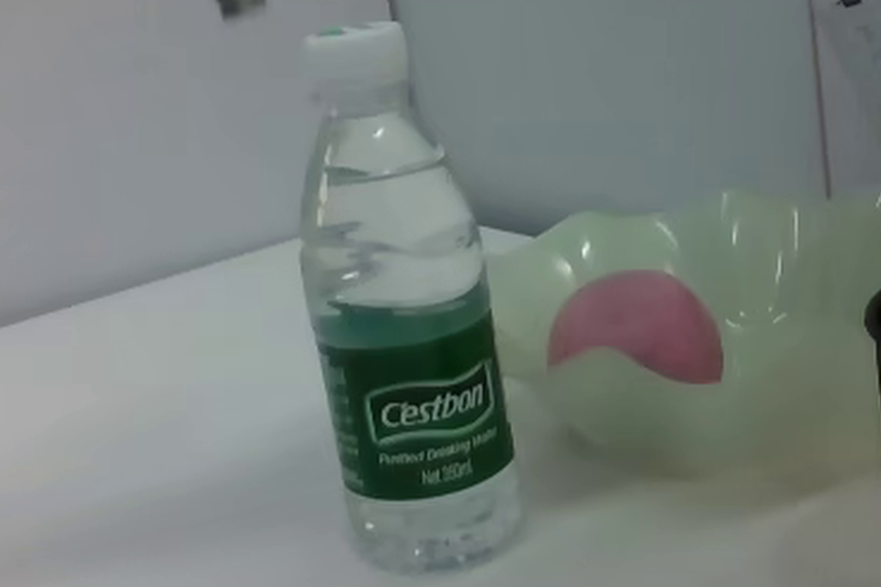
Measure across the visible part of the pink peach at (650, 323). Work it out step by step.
True size: about 6.0 cm
Opposite edges: (560, 312), (716, 332)
Apparent size = sqrt((716 - 560)^2 + (332 - 312)^2) = 157 px
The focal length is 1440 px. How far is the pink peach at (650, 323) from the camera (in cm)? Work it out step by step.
Depth = focal length * true size / apparent size = 1440 * 6.0 / 157 = 55.0 cm
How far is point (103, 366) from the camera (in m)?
0.755
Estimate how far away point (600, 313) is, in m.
0.545
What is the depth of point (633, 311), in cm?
54.1
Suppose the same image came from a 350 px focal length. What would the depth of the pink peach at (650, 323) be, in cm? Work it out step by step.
Depth = focal length * true size / apparent size = 350 * 6.0 / 157 = 13.4 cm
